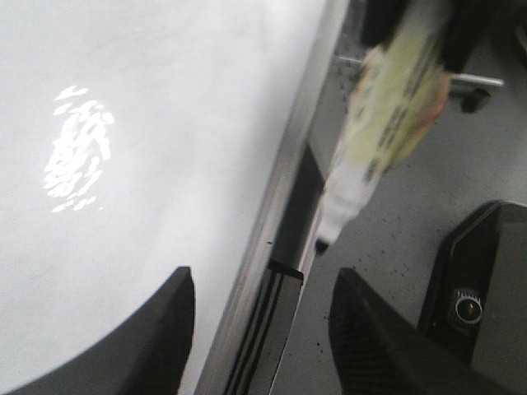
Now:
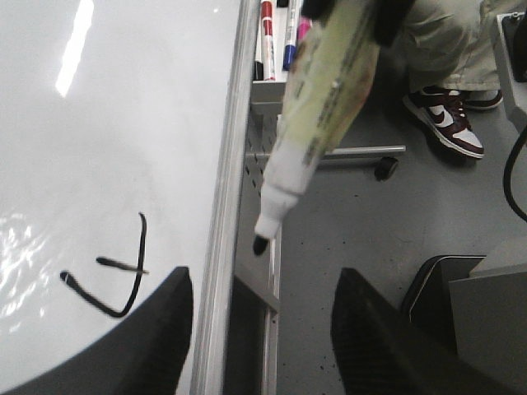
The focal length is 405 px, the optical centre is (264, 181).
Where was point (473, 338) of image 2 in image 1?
[510, 273]
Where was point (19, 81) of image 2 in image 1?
out of view
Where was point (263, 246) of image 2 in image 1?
moved
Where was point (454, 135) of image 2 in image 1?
out of view
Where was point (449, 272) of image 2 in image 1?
[507, 214]
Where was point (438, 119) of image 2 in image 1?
out of view
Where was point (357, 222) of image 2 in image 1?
[427, 150]
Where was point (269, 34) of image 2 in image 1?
out of view
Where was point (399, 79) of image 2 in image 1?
[520, 7]
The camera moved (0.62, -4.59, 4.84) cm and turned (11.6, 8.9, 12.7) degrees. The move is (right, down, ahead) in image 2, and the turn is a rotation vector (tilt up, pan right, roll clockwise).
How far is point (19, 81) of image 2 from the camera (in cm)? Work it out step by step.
Match in image 1: out of view, so can't triangulate
Estimated depth ≈ 21.6 cm
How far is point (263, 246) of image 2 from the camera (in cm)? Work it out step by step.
Match in image 1: it moved, so can't triangulate
Estimated depth ≈ 13.8 cm
